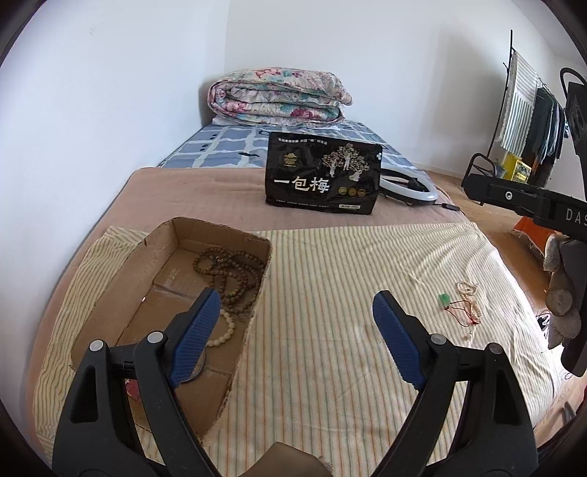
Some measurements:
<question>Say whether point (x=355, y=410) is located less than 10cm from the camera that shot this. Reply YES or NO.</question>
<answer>NO.</answer>
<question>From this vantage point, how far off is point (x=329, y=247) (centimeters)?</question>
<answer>About 38.6cm.</answer>
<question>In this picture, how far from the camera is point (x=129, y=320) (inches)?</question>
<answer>About 8.7in.</answer>
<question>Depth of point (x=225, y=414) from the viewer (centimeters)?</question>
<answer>About 17.0cm.</answer>
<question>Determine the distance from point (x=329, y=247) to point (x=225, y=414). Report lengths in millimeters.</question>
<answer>About 301mm.</answer>
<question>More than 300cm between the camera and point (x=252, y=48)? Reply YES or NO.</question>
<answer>NO.</answer>
